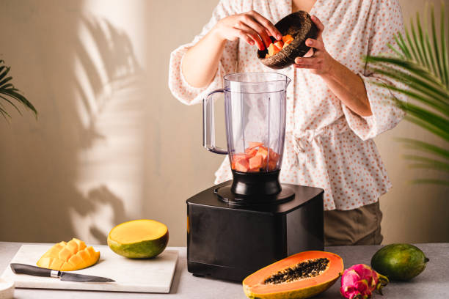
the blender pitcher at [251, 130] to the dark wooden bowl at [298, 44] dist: 0.2 m
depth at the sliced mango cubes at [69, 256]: 1.4 m
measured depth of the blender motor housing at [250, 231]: 1.4 m
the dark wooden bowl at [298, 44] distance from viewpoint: 1.4 m
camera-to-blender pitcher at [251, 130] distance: 1.5 m
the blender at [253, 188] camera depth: 1.4 m
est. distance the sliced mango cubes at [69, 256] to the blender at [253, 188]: 0.4 m
